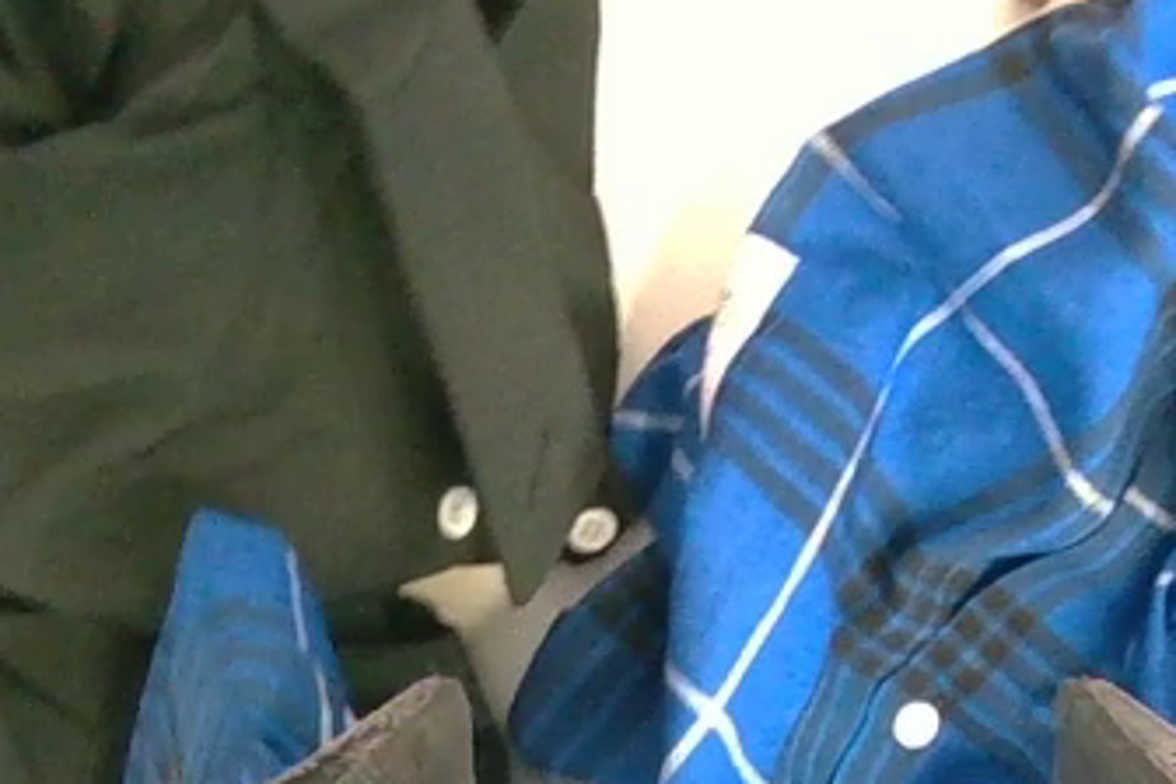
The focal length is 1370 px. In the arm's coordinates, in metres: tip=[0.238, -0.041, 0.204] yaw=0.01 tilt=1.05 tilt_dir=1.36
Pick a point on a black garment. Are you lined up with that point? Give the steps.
Black garment: pixel (120, 54)
Going straight down, the gripper lands at: (485, 723)
Offset right in the image ≈ -0.081 m
Offset up in the image ≈ 0.122 m
Image right, in the arm's axes = (cos(yaw), sin(yaw)) = (cos(0.01), sin(0.01)) = (1.000, 0.010)
Image up, in the arm's axes = (-sin(yaw), cos(yaw)) = (-0.010, 1.000)
Move = offset right * image right + offset up * image up = -0.081 * (1.000, 0.010) + 0.122 * (-0.010, 1.000) = (-0.082, 0.121) m
New position = tip + move = (0.238, -0.041) + (-0.082, 0.121) = (0.156, 0.080) m
Length of the move = sqrt((-0.082)^2 + 0.121^2) = 0.146 m
Lined up (within 0.02 m)? 0.146 >= 0.02, so no
